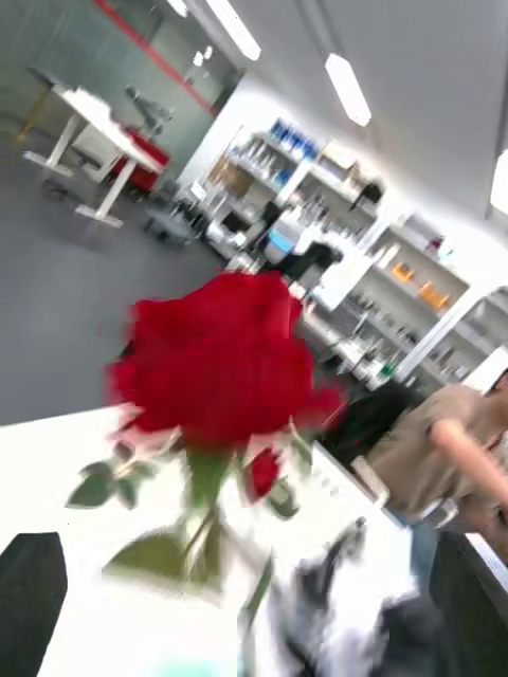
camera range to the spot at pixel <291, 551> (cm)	72.7
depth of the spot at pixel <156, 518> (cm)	60.5
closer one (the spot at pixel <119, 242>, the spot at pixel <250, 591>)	spot at pixel <250, 591>
